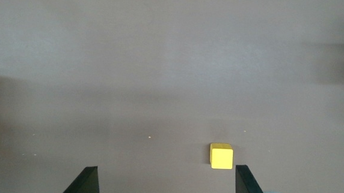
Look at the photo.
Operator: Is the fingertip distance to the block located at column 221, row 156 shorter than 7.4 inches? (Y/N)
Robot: N
